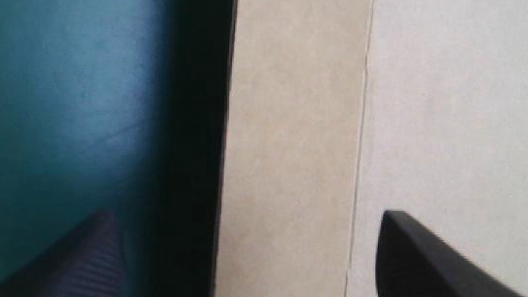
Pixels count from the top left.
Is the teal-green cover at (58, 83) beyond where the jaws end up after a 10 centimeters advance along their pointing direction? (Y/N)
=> N
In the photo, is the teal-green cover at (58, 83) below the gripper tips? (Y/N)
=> N
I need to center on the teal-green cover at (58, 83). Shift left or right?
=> left
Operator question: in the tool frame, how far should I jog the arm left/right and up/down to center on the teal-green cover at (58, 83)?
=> left by 7.2 centimeters, up by 2.0 centimeters
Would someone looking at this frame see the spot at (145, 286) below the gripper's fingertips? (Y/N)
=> Y
